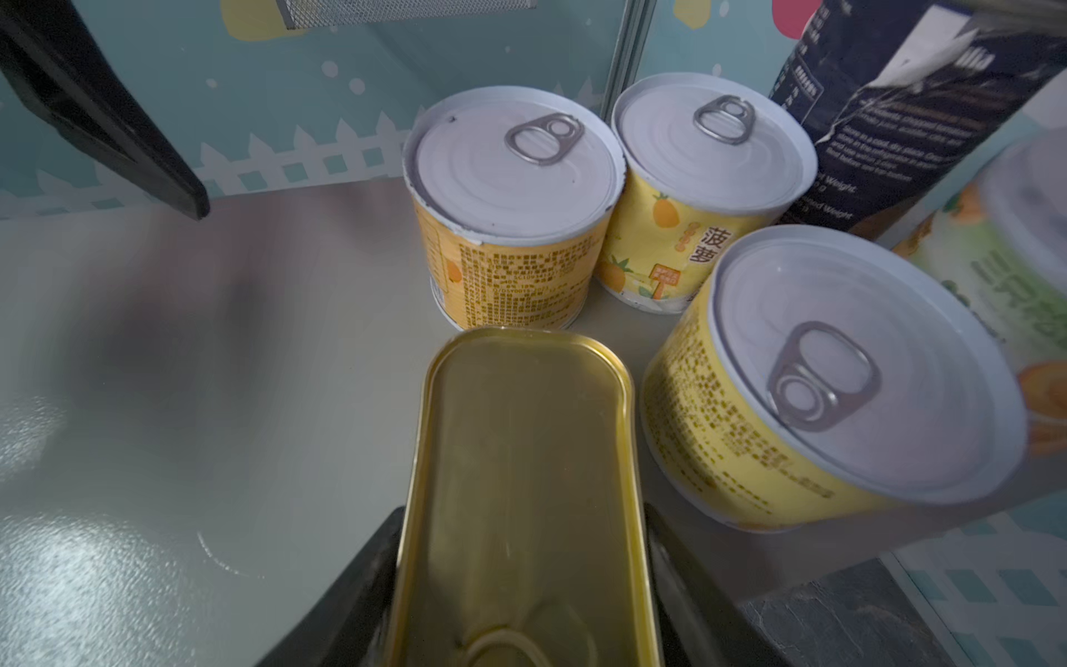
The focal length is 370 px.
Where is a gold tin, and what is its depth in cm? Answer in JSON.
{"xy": [520, 566], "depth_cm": 7.7}
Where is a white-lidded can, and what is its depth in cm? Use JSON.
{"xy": [513, 158], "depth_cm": 12.9}
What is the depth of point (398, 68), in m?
0.534
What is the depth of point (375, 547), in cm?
8.1
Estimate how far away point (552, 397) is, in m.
0.098
